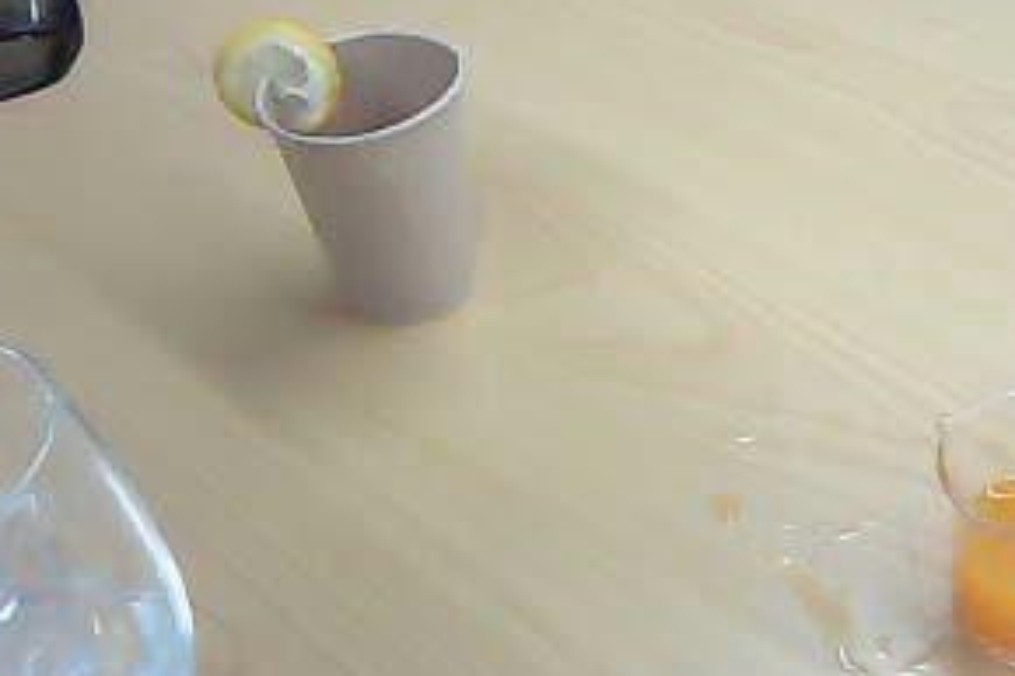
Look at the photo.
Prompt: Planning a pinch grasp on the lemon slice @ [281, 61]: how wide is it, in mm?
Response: Roughly 45 millimeters.

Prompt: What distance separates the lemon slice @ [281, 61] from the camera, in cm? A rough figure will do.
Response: Roughly 58 centimeters.

